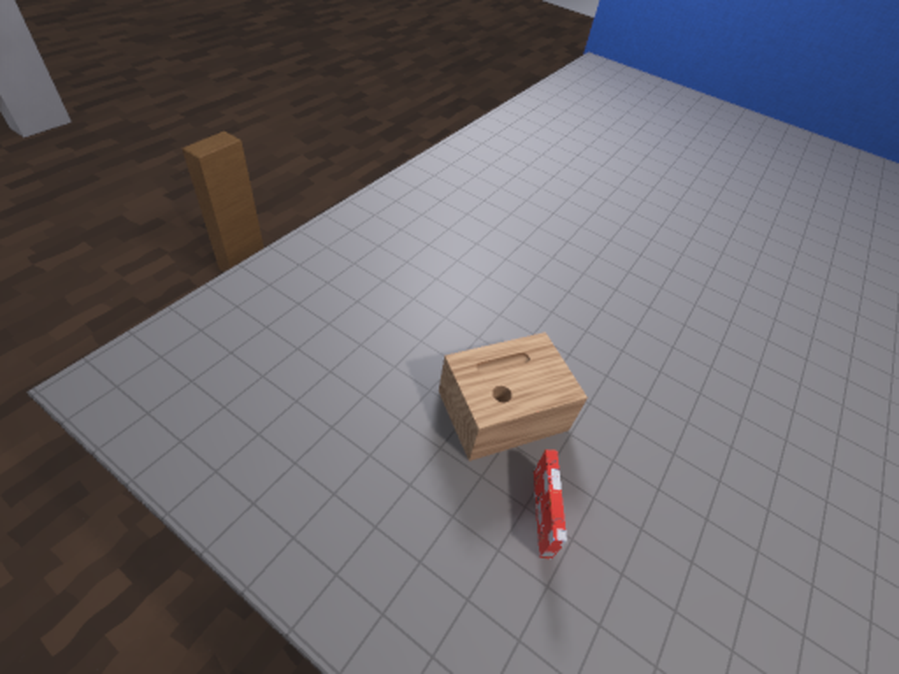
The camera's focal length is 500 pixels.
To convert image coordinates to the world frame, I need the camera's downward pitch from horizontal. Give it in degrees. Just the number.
49

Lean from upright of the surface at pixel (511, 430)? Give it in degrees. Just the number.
0

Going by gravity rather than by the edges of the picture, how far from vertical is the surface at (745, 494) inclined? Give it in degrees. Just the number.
90

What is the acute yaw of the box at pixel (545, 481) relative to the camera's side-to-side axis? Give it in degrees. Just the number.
88

